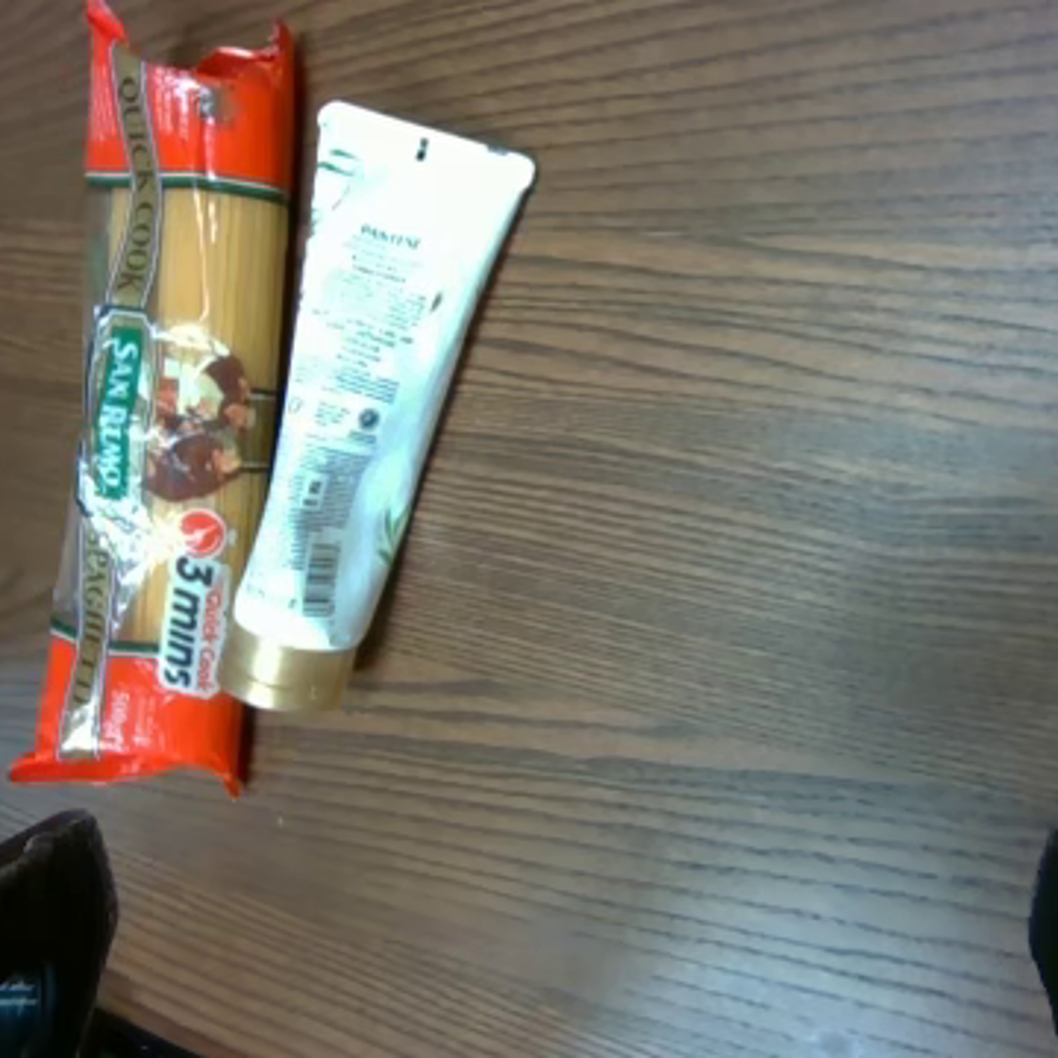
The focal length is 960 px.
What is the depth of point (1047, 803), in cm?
28.2
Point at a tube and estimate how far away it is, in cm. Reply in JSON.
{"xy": [357, 351], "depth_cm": 32.6}
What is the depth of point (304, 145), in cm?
37.6
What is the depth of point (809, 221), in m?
0.300
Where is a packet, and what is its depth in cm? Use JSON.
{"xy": [166, 412], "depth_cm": 36.2}
